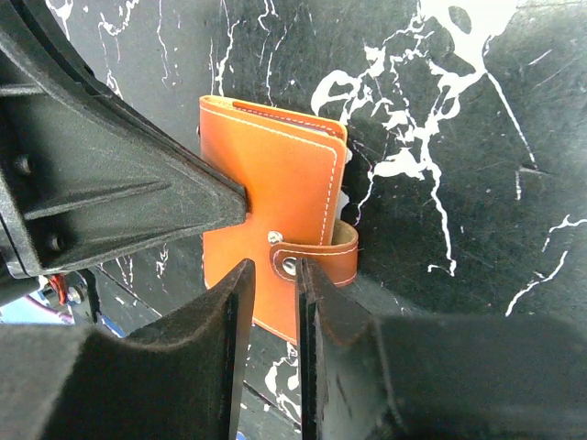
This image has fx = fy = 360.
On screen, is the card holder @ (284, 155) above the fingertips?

Yes.

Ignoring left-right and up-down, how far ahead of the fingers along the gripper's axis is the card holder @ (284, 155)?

Approximately 2.7 cm.

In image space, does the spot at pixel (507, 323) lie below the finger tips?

Yes.

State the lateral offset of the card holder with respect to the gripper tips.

About 0.5 cm right.

